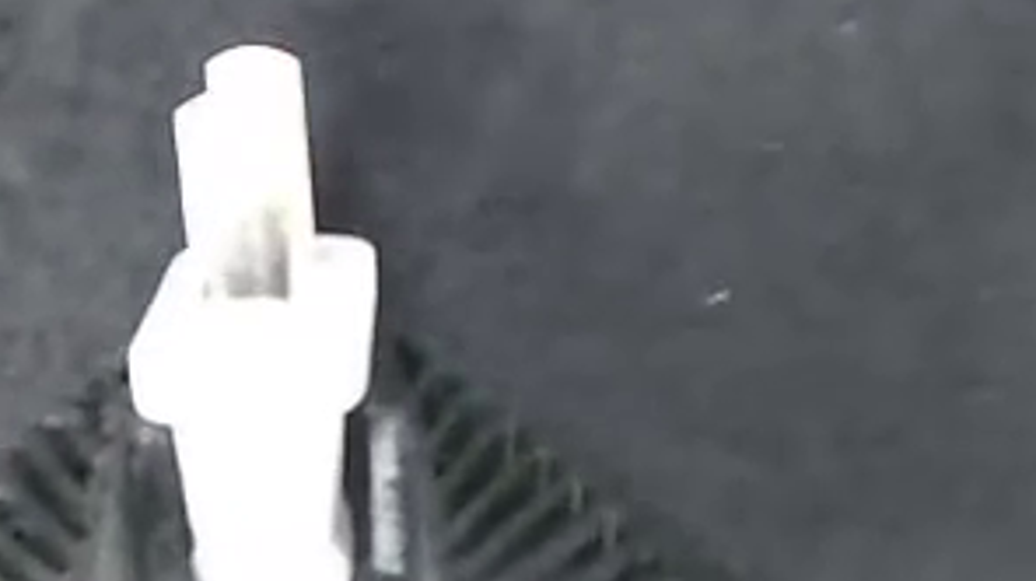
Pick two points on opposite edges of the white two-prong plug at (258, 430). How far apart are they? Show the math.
Physical span ≈ 1.4 cm
Edge pixels: (145, 421), (344, 438)
Span in the image = √((344 − 145)² + (438 − 421)²) = 200 px
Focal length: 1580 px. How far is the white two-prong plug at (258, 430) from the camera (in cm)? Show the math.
Depth = focal length × physical span ÷ span in the image = 1580 × 1.4 ÷ 200 = 11.1 cm
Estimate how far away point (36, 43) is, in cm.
11.9
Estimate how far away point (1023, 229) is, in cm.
12.7
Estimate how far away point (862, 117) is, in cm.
12.4
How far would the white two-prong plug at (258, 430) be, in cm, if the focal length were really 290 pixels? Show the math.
Depth = focal length × physical span ÷ span in the image = 290 × 1.4 ÷ 200 = 2.0 cm
